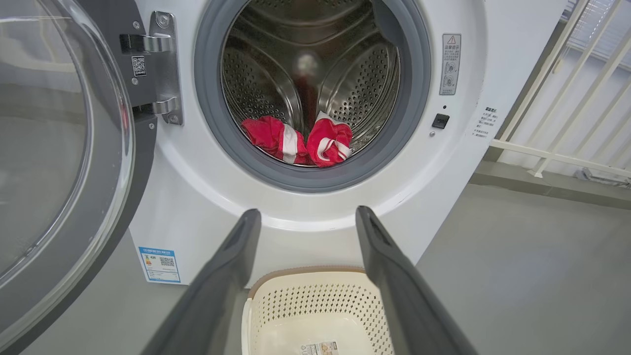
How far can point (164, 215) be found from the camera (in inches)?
15.63

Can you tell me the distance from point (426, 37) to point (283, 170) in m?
0.283

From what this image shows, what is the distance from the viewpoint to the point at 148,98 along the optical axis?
27.1 centimetres

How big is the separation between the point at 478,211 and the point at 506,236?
0.149m

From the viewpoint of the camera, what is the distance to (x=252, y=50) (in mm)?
567

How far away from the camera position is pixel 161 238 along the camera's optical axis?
42.4cm

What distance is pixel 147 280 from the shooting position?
1.674ft

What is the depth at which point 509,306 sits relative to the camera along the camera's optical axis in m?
0.638

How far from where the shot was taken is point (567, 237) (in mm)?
996

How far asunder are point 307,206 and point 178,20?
32.5 centimetres

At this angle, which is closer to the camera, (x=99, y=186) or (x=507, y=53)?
(x=99, y=186)

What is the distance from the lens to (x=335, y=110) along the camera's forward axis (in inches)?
26.32

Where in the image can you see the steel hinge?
(160, 69)

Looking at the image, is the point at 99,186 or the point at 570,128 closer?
the point at 99,186

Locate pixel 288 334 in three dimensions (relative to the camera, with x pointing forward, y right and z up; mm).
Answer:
(476, -52, -324)

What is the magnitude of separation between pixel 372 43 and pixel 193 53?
0.434m

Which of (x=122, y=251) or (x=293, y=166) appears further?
(x=122, y=251)

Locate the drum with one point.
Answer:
[316, 63]

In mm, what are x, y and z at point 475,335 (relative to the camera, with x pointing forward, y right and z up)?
(547, 379, -382)
